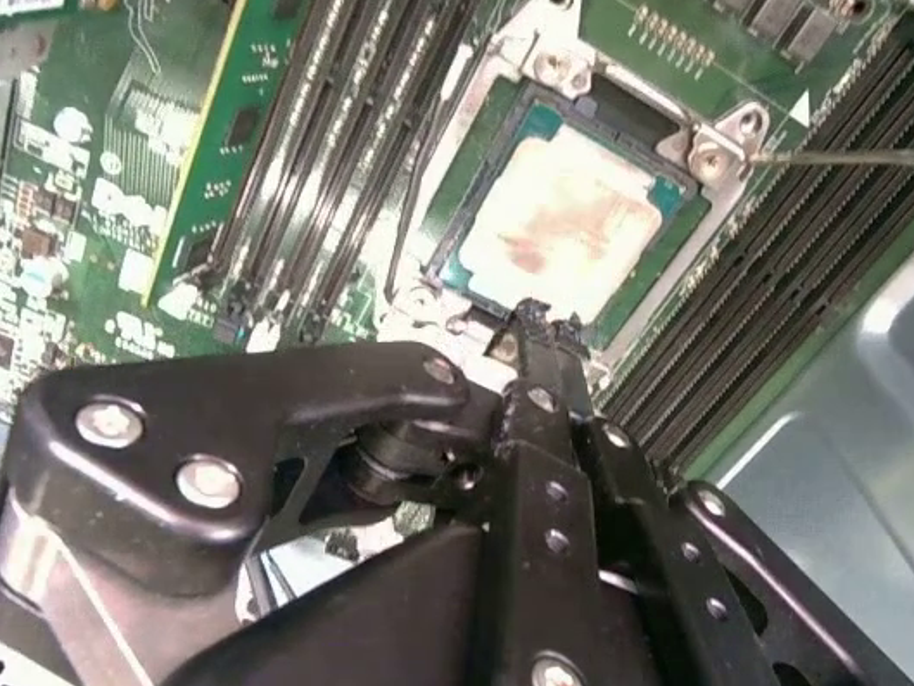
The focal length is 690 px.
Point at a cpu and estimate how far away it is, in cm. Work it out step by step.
Position in the image: (560, 225)
Edge pixels: (511, 304), (611, 152)
Apparent size = √((611 − 511)² + (304 − 152)²) = 182 px
True size ≈ 4.7 cm
Depth = focal length × true size ÷ apparent size = 690 × 4.7 ÷ 182 = 17.8 cm
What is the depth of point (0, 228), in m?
0.186
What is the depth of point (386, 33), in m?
0.158
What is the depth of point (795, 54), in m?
0.156
